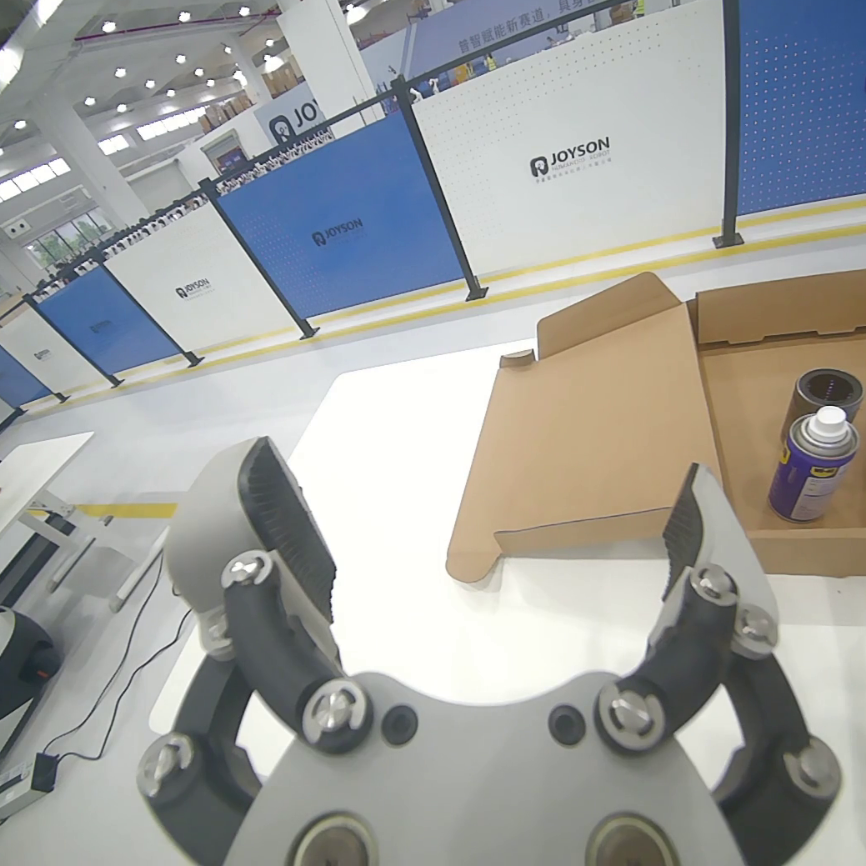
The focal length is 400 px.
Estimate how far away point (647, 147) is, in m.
1.920
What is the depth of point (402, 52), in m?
2.436
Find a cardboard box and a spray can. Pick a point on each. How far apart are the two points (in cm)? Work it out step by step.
Cardboard box: at (593, 433), depth ≈ 42.6 cm
Spray can: at (822, 443), depth ≈ 27.2 cm
Gap across the image ≈ 12.2 cm
Depth gap = 42.6 - 27.2 = 15.4 cm
Distance = √(gap across the image² + depth gap²) = √(12.2² + 15.4²) = 19.6 cm
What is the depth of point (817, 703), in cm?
25.6
